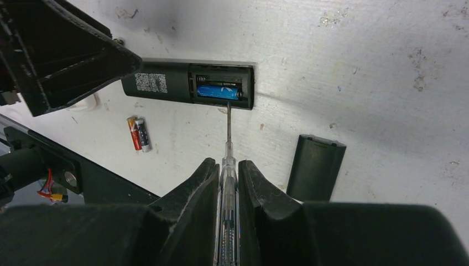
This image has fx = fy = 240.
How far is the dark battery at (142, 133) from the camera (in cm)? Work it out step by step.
True size ≈ 4.2 cm
Edge pixels: (139, 119), (147, 151)
Size in pixels = sqrt((147 - 139)^2 + (151 - 119)^2) = 33 px
Distance = focal length * true size / size in pixels = 240 * 4.2 / 33 = 30.5 cm
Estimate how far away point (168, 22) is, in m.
0.231
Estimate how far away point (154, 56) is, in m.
0.252
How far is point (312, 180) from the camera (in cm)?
21.7
